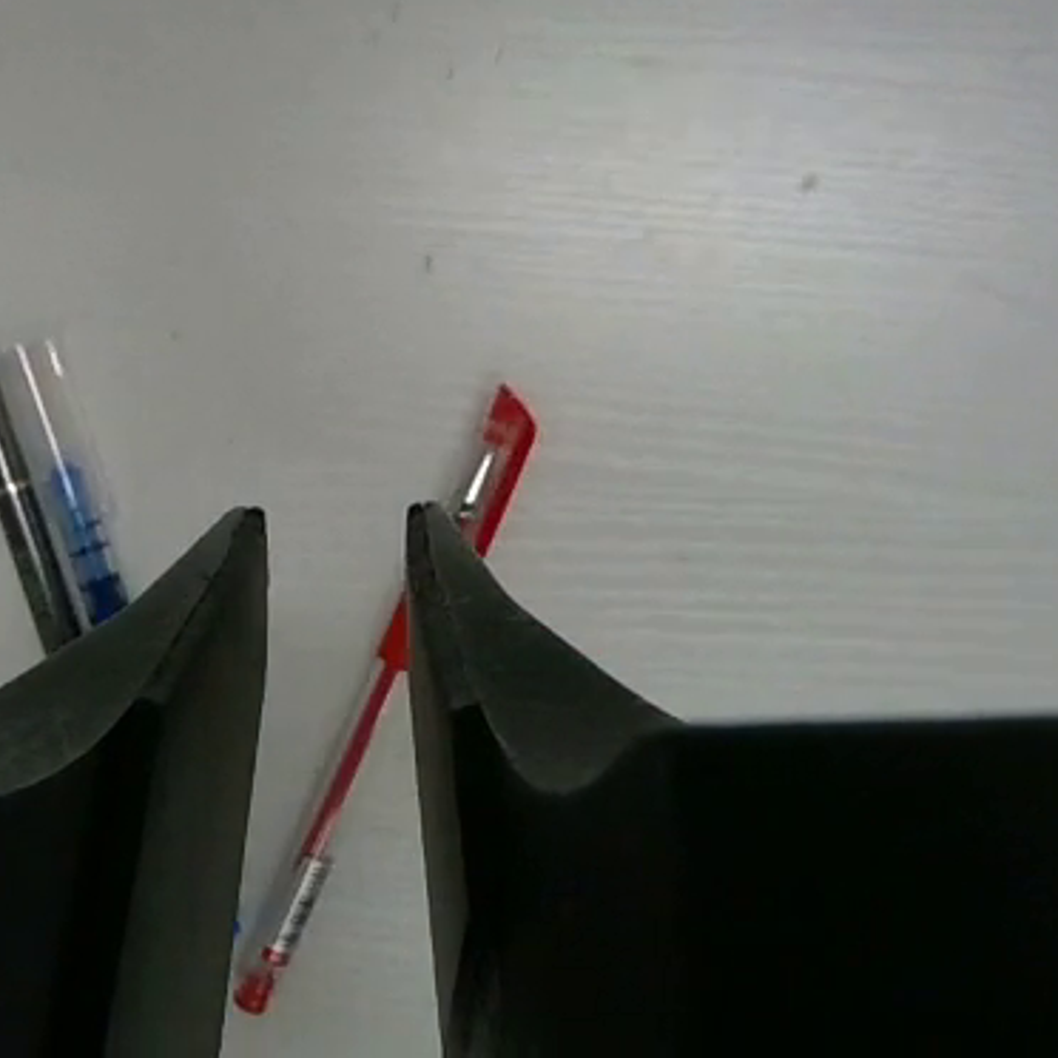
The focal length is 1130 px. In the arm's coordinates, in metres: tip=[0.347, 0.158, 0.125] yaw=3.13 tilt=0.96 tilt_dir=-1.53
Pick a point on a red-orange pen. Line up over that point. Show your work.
Red-orange pen: at (479, 504)
Where the gripper would land: (391, 508)
Gap right in the picture ≈ 0.020 m
Gap up in the picture ≈ 0.000 m
Picture right, in the arm's axes = (cos(yaw), sin(yaw)) = (cos(3.13), sin(3.13)) = (-1.000, 0.012)
Picture up, in the arm's axes = (-sin(yaw), cos(yaw)) = (-0.012, -1.000)
Move = gap right × picture right + gap up × picture up = 0.020 × (-1.000, 0.012) + 0.000 × (-0.012, -1.000) = (-0.020, 0.000) m
Target = tip + move = (0.347, 0.158) + (-0.020, 0.000) = (0.327, 0.158) m
Distance to move = √((-0.020)² + 0.000²) = 0.02000 m
Already lined up (within 0.02 m)? 0.02000 ≥ 0.02, so no
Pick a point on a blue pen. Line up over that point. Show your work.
Blue pen: at (75, 496)
Where the gripper would land: (391, 508)
Gap right in the picture ≈ -0.071 m
Gap up in the picture ≈ 0.003 m
Picture right, in the arm's axes = (cos(yaw), sin(yaw)) = (cos(3.13), sin(3.13)) = (-1.000, 0.012)
Picture up, in the arm's axes = (-sin(yaw), cos(yaw)) = (-0.012, -1.000)
Move = gap right × picture right + gap up × picture up = -0.071 × (-1.000, 0.012) + 0.003 × (-0.012, -1.000) = (0.071, -0.004) m
Target = tip + move = (0.347, 0.158) + (0.071, -0.004) = (0.418, 0.154) m
Distance to move = √(0.071² + (-0.004)²) = 0.071 m
Already lined up (within 0.02 m)? 0.071 ≥ 0.02, so no
